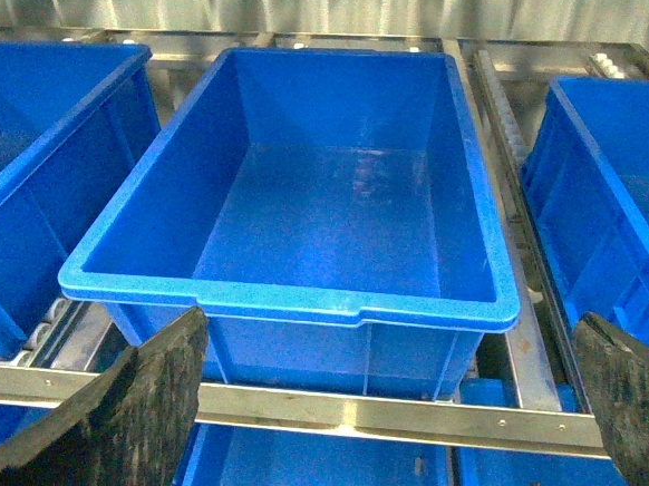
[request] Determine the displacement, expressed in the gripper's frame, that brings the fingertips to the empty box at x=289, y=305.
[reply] Left: 4.7 centimetres, down: 13.6 centimetres, forward: 16.4 centimetres.
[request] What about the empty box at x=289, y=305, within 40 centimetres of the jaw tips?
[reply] Yes.
